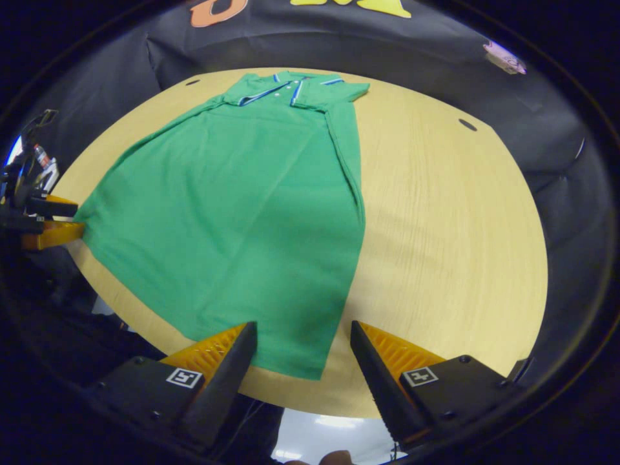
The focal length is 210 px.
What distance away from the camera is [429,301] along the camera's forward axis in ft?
0.477

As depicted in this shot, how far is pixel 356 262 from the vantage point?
161 millimetres

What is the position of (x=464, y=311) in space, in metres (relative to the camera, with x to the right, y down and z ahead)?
(0.142, 0.080, 0.139)

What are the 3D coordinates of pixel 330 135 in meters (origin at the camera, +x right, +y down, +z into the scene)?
(0.027, -0.139, 0.240)

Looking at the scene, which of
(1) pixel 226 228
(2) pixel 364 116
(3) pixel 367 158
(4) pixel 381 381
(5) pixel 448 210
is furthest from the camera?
(2) pixel 364 116

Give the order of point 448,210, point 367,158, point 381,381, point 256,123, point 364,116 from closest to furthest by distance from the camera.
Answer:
point 381,381
point 448,210
point 367,158
point 256,123
point 364,116

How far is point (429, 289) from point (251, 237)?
0.158m

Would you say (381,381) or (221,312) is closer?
(381,381)

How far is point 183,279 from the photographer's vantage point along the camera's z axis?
14.6 cm

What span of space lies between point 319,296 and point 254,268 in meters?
0.055

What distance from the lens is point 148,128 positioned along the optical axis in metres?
0.272

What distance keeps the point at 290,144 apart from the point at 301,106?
116mm

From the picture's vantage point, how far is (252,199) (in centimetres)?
18.6

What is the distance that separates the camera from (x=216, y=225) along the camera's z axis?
17.2cm

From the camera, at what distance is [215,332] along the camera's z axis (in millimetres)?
128

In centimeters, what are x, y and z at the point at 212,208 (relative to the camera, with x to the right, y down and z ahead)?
(-9.1, -2.6, 18.0)

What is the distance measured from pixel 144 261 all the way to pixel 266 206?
13.2cm

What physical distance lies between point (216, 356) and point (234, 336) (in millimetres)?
27

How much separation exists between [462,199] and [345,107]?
23.5 centimetres

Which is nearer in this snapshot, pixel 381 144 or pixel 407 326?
pixel 407 326

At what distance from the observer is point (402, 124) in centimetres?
27.9

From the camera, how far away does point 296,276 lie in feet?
0.502

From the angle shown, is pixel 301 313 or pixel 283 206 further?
pixel 283 206
